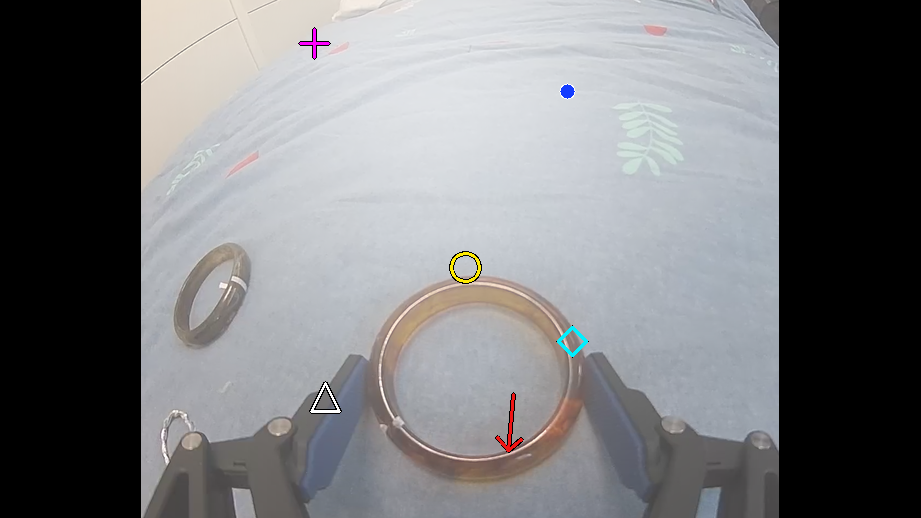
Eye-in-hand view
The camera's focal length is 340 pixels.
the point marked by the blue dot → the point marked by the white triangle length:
25.8 cm
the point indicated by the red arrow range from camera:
9.2 cm
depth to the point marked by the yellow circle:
14.4 cm
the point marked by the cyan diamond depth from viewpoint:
10.8 cm
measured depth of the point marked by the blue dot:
23.2 cm
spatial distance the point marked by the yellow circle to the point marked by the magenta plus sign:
83.6 cm
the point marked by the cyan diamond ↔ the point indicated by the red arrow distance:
4.3 cm
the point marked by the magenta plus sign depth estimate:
65.7 cm
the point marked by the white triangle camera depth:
8.6 cm
